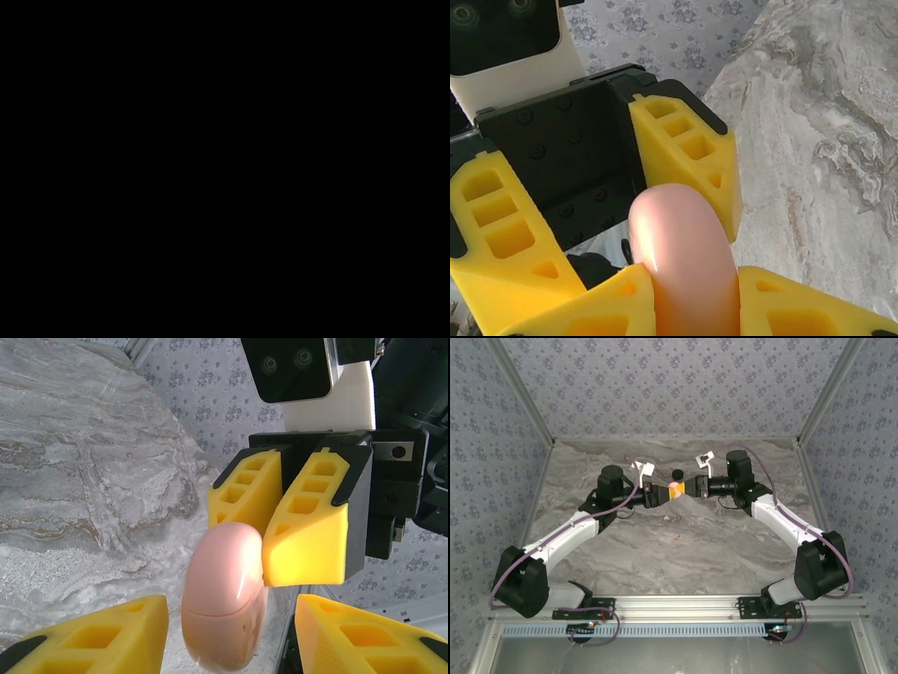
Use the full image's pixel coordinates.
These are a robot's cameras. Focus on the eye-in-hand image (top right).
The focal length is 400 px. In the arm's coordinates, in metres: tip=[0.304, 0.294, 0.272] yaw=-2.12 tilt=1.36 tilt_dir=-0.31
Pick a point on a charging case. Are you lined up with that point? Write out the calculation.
Charging case: at (681, 244)
Spot straight below the gripper: (698, 287)
Gap right in the picture ~ 0.010 m (measured parallel to the ground, though from here the point appears left of the landing spot)
Gap up in the picture ~ 0.003 m
Picture right, in the arm's axes = (cos(yaw), sin(yaw)) = (cos(-2.12), sin(-2.12)) = (-0.522, -0.853)
Picture up, in the arm's axes = (-sin(yaw), cos(yaw)) = (0.853, -0.522)
Move = gap right * picture right + gap up * picture up = 0.010 * (-0.522, -0.853) + 0.003 * (0.853, -0.522) = (-0.003, -0.010) m
Goal = tip + move = (0.304, 0.294) + (-0.003, -0.010) = (0.301, 0.284) m
Distance to move = sqrt((-0.003)**2 + (-0.010)**2) = 0.010 m
Lined up (within 0.02 m)? 0.010 < 0.02, so yes
